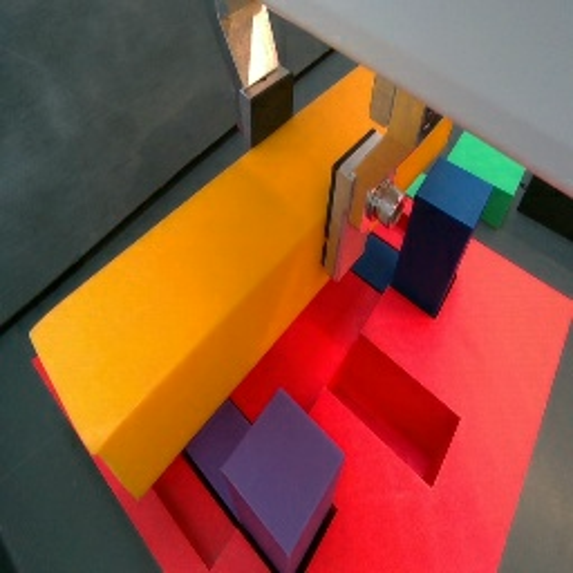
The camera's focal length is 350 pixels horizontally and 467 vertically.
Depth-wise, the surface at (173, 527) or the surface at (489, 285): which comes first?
the surface at (173, 527)
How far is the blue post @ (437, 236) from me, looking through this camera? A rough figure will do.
approximately 18 centimeters
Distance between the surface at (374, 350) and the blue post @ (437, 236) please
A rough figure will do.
approximately 6 centimeters
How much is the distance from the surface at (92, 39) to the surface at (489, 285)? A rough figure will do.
approximately 35 centimeters
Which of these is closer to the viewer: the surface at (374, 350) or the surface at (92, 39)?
the surface at (374, 350)
